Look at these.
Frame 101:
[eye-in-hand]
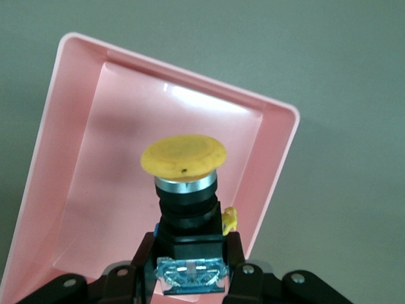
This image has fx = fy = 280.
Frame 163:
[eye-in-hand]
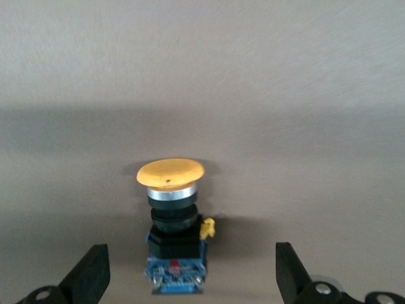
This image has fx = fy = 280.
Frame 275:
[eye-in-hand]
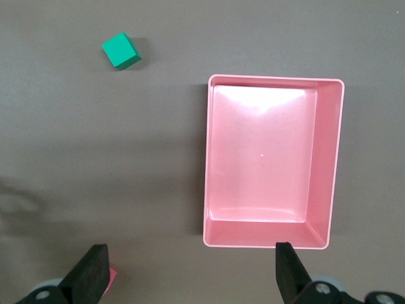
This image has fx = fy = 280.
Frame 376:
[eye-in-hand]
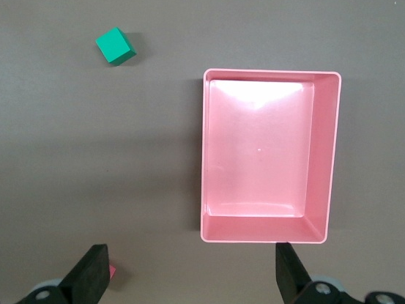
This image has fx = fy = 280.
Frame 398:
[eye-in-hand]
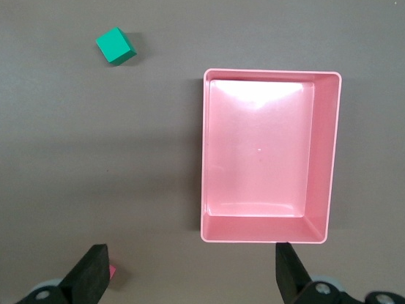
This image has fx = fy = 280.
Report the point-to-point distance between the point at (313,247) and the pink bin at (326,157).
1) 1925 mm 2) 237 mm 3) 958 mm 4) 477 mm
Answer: 2
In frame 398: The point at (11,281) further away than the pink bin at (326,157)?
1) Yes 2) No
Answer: 1
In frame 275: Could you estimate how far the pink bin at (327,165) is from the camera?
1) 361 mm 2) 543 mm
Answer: 2
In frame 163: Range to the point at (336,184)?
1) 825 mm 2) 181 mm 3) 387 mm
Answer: 2
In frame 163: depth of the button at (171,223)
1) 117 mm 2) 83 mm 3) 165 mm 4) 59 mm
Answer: 3
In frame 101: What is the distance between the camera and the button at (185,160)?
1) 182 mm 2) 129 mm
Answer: 2
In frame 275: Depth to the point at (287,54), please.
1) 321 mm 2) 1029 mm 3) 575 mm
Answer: 3
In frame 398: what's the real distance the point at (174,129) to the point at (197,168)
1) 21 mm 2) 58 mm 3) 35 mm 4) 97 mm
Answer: 4
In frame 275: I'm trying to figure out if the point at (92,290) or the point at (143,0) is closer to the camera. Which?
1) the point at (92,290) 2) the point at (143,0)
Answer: 1
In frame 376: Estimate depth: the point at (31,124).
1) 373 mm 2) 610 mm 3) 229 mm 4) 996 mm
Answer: 2
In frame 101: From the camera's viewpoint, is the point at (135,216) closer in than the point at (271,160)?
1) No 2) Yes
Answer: 1
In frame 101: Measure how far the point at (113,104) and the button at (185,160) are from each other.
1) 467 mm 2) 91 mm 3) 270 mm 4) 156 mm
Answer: 3
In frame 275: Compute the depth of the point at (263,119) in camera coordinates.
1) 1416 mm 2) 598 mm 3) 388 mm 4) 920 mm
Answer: 2
